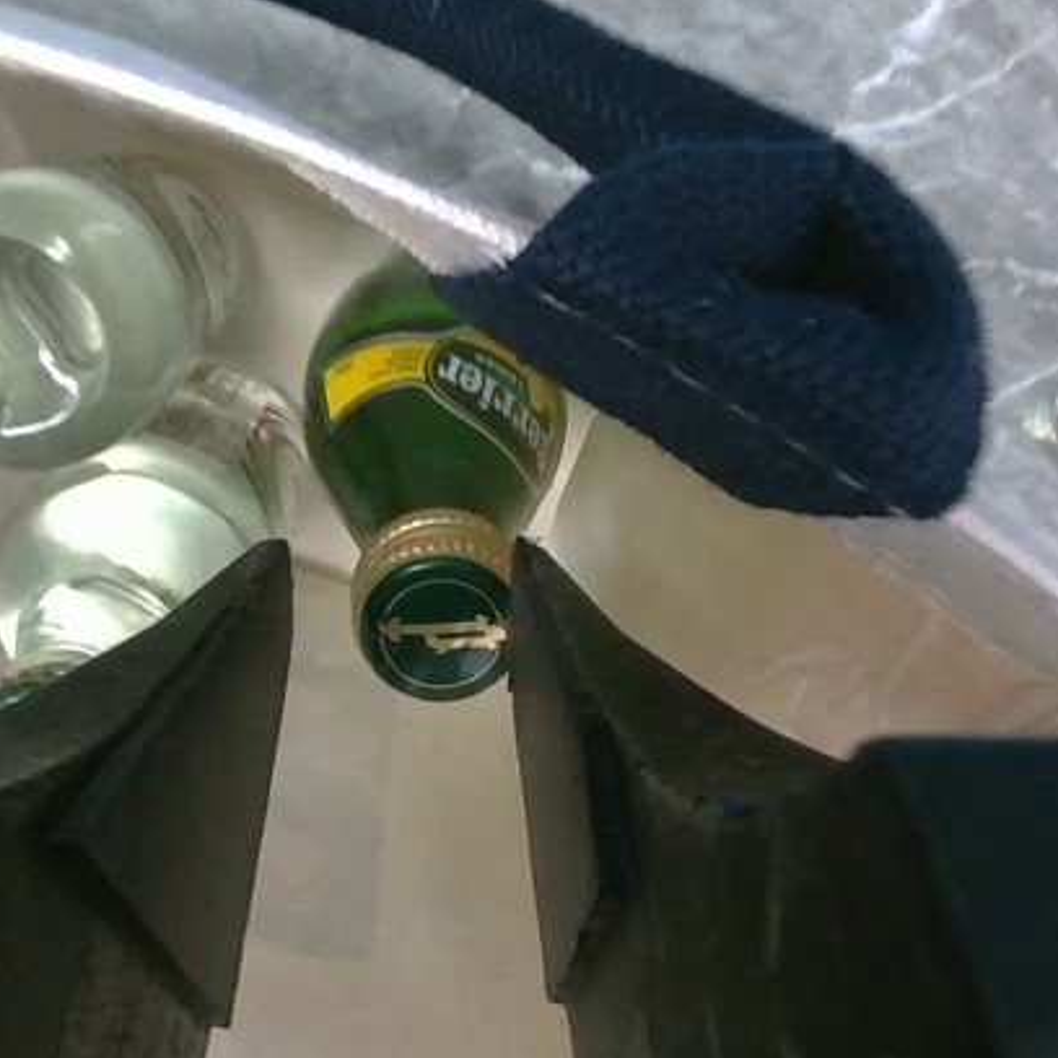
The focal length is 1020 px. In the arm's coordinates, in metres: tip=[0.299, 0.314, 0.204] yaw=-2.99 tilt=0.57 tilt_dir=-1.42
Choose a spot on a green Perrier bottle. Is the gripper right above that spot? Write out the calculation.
Green Perrier bottle: pixel (431, 429)
Going straight down, the gripper lands at: (398, 540)
Error right in the picture ~ 0.005 m
Error up in the picture ~ 0.004 m
Picture right, in the arm's axes = (cos(yaw), sin(yaw)) = (cos(-2.99), sin(-2.99)) = (-0.989, -0.151)
Picture up, in the arm's axes = (-sin(yaw), cos(yaw)) = (0.151, -0.989)
Move = error right * picture right + error up * picture up = 0.005 * (-0.989, -0.151) + 0.004 * (0.151, -0.989) = (-0.004, -0.005) m
Target = tip + move = (0.299, 0.314) + (-0.004, -0.005) = (0.295, 0.309) m
Length of the move = sqrt((-0.004)**2 + (-0.005)**2) = 0.006 m
Lined up (within 0.02 m)? 0.006 < 0.02, so yes
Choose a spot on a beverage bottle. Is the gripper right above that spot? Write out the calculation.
Beverage bottle: pixel (53, 299)
Going straight down, the gripper lands at: (398, 540)
Error right in the picture ~ -0.069 m
Error up in the picture ~ 0.029 m
Picture right, in the arm's axes = (cos(yaw), sin(yaw)) = (cos(-2.99), sin(-2.99)) = (-0.989, -0.151)
Picture up, in the arm's axes = (-sin(yaw), cos(yaw)) = (0.151, -0.989)
Move = error right * picture right + error up * picture up = -0.069 * (-0.989, -0.151) + 0.029 * (0.151, -0.989) = (0.073, -0.018) m
Target = tip + move = (0.299, 0.314) + (0.073, -0.018) = (0.372, 0.296) m
Length of the move = sqrt(0.073**2 + (-0.018)**2) = 0.075 m
Lined up (within 0.02 m)? 0.075 >= 0.02, so no
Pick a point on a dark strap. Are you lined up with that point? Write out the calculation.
Dark strap: pixel (742, 294)
Going straight down, the gripper lands at: (398, 540)
Error right in the picture ~ 0.028 m
Error up in the picture ~ 0.051 m
Picture right, in the arm's axes = (cos(yaw), sin(yaw)) = (cos(-2.99), sin(-2.99)) = (-0.989, -0.151)
Picture up, in the arm's axes = (-sin(yaw), cos(yaw)) = (0.151, -0.989)
Move = error right * picture right + error up * picture up = 0.028 * (-0.989, -0.151) + 0.051 * (0.151, -0.989) = (-0.020, -0.055) m
Target = tip + move = (0.299, 0.314) + (-0.020, -0.055) = (0.279, 0.259) m
Length of the move = sqrt((-0.020)**2 + (-0.055)**2) = 0.059 m
Lined up (within 0.02 m)? 0.059 >= 0.02, so no
